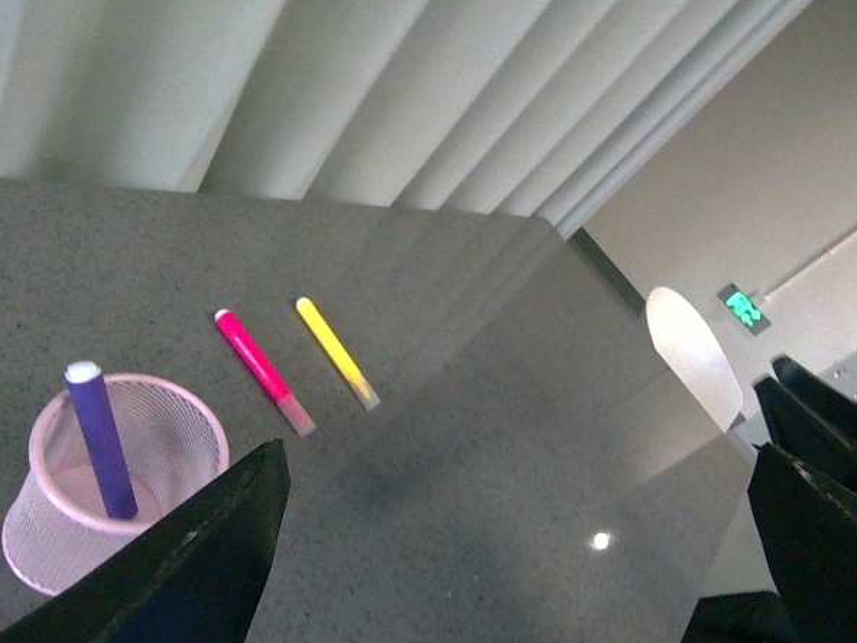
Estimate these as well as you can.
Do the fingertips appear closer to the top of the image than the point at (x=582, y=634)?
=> yes
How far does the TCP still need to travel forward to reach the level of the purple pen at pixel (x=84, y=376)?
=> 5.6 inches
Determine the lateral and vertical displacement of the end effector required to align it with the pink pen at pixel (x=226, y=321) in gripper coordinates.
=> 8.1 inches to the left, 6.1 inches down
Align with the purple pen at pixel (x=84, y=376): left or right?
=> left
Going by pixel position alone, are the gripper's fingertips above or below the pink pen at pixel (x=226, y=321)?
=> below
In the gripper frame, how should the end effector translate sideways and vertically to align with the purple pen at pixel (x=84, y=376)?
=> 7.1 inches to the left, 2.9 inches down
